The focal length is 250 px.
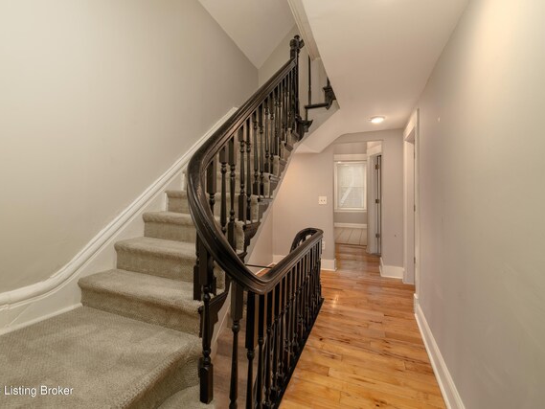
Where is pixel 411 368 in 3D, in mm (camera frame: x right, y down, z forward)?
(1018, 1200, 1811)

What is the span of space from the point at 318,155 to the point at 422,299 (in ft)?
8.38

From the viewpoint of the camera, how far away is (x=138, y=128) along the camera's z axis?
196cm

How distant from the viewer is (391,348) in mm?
2052

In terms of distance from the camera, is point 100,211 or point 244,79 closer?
point 100,211

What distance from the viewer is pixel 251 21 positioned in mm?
3109

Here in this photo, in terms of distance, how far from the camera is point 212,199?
3.99ft

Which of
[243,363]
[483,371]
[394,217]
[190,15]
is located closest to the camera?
[483,371]

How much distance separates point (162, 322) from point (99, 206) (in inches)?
36.7

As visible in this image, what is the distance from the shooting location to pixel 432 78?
1.96 meters

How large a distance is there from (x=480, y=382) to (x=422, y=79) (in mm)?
2111

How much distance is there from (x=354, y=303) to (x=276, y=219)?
2.02 m

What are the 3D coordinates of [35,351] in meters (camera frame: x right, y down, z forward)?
(-1.03, 0.64, 1.07)

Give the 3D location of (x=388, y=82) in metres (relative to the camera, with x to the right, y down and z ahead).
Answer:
(1.00, -1.05, 2.14)

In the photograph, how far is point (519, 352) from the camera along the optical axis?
2.73ft

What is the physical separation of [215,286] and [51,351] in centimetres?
74

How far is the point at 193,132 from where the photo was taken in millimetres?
2555

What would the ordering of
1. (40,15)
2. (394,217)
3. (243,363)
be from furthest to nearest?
(394,217), (243,363), (40,15)

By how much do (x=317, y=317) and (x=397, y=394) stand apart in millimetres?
1040

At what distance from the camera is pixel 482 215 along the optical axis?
1126 mm

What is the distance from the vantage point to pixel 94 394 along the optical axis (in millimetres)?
847

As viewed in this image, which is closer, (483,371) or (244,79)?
(483,371)

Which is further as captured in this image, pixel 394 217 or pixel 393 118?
pixel 394 217
